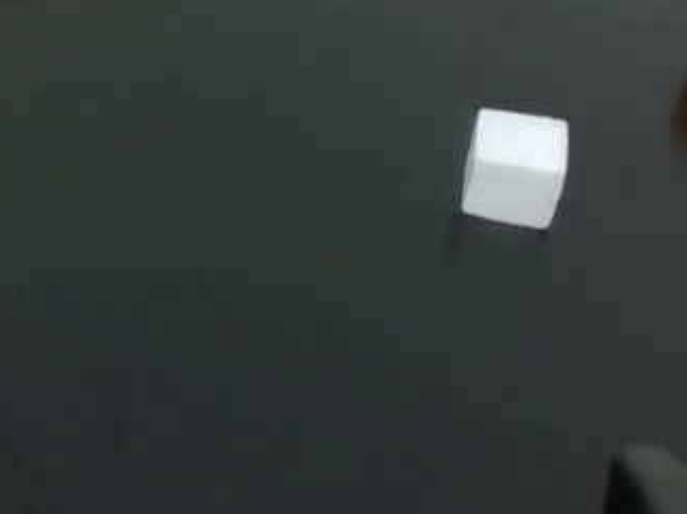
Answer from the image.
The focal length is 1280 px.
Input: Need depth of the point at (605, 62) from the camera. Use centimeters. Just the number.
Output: 58.3
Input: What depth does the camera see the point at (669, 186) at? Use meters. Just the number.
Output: 0.516
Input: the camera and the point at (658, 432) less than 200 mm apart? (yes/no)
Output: no
